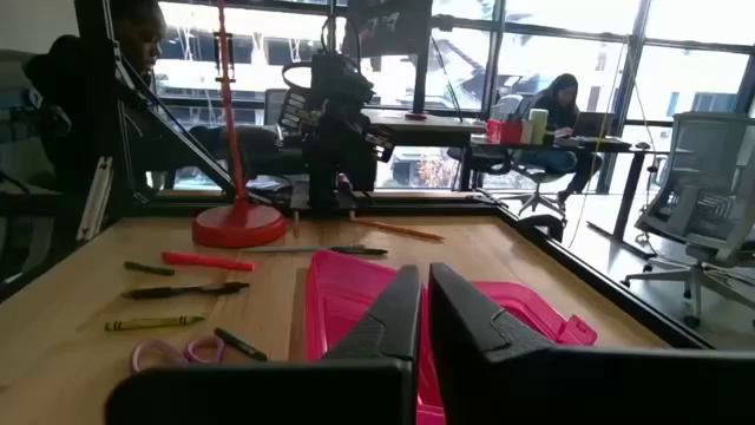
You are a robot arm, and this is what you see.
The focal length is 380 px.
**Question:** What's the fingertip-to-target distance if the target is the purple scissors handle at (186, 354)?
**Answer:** 333 millimetres.

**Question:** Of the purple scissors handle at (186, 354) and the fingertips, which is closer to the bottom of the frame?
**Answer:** The purple scissors handle at (186, 354).

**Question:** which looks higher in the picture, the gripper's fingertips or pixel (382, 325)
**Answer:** The gripper's fingertips.

